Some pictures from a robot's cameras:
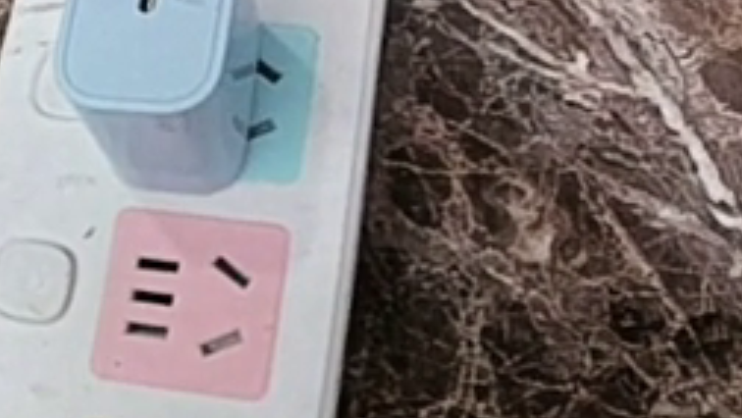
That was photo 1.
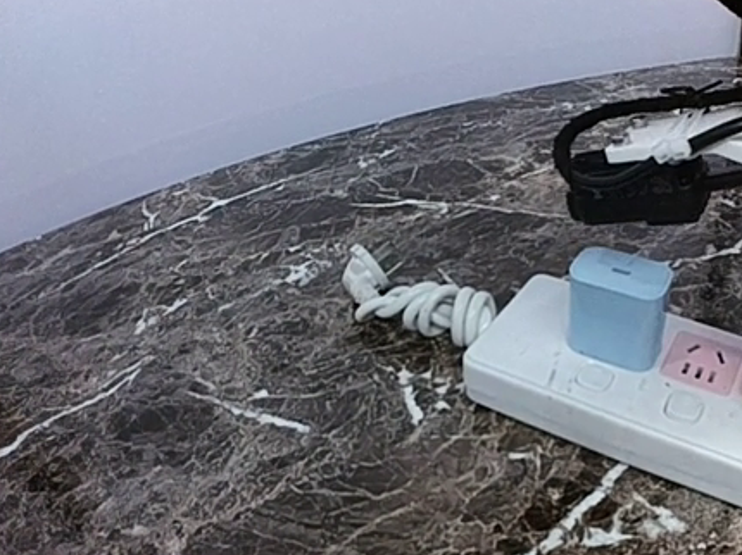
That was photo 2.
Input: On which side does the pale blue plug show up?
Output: Right
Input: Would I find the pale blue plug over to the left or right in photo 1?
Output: Left
